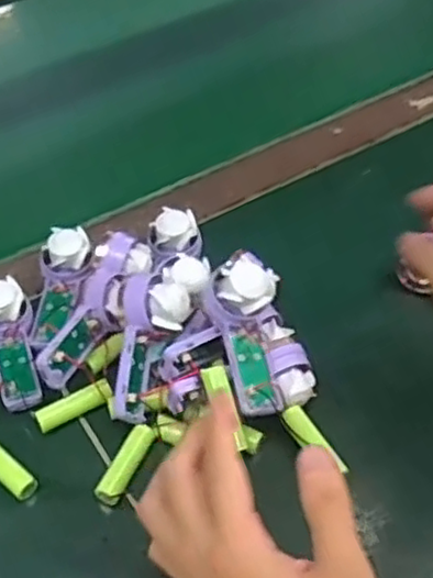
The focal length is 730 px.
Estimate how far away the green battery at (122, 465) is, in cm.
43.4
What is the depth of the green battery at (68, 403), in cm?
45.9
